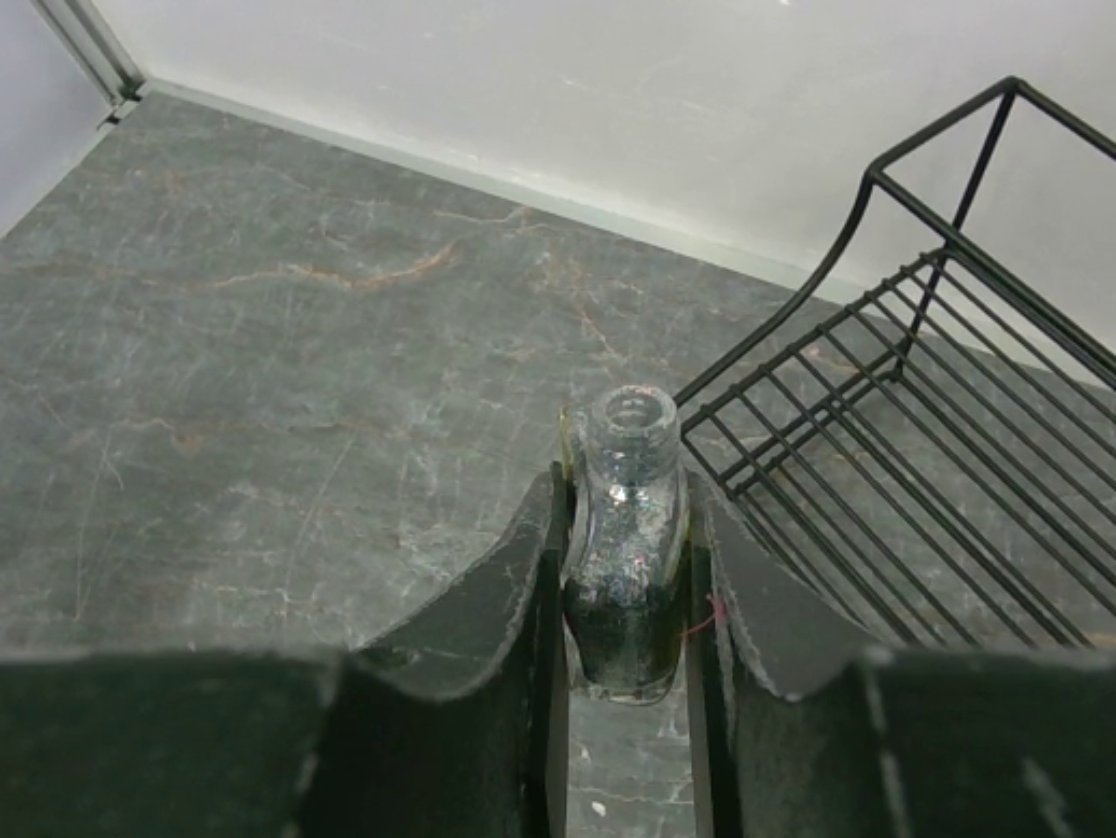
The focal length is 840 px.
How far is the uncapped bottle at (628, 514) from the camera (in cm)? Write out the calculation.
Actual span ≈ 4.4 cm
Endpoints: (623, 700), (632, 386)
Apparent span = √((632 − 623)² + (700 − 386)²) = 314 px
Depth = focal length × actual span / apparent span = 840 × 4.4 / 314 = 11.8 cm
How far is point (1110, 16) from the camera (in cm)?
39.2
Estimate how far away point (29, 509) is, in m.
0.536
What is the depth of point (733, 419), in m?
0.541
